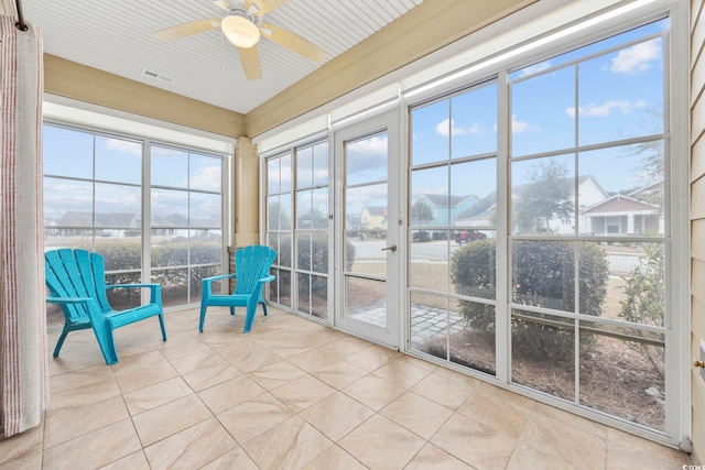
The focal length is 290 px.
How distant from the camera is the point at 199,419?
5.30ft

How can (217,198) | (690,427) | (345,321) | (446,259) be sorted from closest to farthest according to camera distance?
(690,427) → (446,259) → (345,321) → (217,198)

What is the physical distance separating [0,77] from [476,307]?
126 inches

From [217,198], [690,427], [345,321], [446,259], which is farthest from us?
[217,198]

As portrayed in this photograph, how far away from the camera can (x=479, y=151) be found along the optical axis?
2.09m

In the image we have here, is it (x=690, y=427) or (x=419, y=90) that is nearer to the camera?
(x=690, y=427)

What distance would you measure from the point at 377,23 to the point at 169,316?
390cm

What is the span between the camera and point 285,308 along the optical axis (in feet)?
12.5

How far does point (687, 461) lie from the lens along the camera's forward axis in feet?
4.36

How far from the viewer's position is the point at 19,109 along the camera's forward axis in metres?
1.54

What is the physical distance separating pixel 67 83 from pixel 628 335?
502 centimetres

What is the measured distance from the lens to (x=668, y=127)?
145 cm

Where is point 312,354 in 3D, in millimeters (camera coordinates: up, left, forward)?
(-1033, 346, 2475)

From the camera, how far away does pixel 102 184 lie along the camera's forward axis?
3.35 m

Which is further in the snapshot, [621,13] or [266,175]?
[266,175]

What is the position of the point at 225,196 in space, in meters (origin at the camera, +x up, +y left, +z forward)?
(0.57, 1.88, 4.26)

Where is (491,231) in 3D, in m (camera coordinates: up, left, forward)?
(0.02, -0.98, 2.02)

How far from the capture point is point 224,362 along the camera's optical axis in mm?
2330

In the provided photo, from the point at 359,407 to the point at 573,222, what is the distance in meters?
1.70

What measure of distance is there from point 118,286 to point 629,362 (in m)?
3.87

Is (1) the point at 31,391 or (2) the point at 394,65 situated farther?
(2) the point at 394,65

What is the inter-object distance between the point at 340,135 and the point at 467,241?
1726 millimetres

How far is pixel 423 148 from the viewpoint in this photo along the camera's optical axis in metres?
2.42
